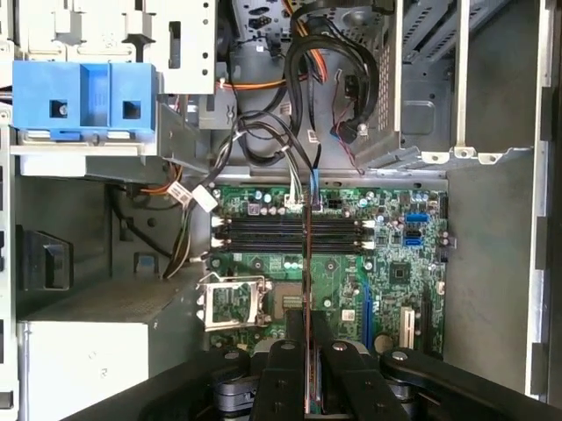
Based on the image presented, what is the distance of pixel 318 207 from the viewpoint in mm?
340

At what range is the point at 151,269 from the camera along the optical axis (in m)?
0.367

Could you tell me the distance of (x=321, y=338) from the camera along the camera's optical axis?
0.129 m

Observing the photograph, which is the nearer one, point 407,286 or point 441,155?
point 441,155

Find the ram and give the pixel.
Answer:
(307,272)

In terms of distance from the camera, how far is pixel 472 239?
1.027ft

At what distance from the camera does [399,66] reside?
22.0 centimetres

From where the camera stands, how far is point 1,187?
0.671 feet

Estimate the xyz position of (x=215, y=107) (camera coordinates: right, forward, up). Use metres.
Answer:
(-0.059, 0.309, 0.095)

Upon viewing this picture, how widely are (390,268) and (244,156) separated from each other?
0.625 feet

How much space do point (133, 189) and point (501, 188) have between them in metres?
0.302

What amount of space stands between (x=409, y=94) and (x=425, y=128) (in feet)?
0.131

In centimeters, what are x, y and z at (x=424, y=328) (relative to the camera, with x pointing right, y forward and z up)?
(14.6, 35.3, -11.7)

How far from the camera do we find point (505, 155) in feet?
0.709

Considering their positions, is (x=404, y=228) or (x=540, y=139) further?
(x=404, y=228)

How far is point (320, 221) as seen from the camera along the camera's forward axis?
0.348 metres

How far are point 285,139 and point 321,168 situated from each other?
0.049m

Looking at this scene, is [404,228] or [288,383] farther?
[404,228]
